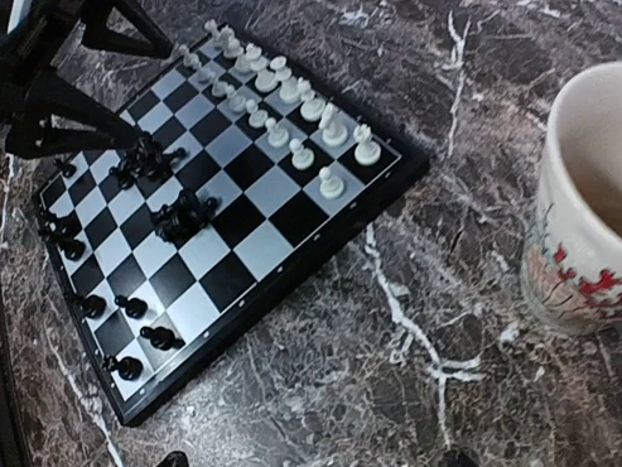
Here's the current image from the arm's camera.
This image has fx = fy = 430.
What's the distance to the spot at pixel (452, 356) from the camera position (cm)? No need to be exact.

Somewhere near 24 cm.

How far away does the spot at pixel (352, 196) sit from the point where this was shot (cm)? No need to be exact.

Maybe 29 cm.

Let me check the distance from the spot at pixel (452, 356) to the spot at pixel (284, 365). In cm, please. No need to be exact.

That's roughly 11 cm.

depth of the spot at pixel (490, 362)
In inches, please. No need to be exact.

Its depth is about 9 in.

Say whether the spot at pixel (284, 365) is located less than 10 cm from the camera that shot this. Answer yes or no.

No

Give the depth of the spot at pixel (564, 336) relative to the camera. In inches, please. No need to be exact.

Roughly 9 in.

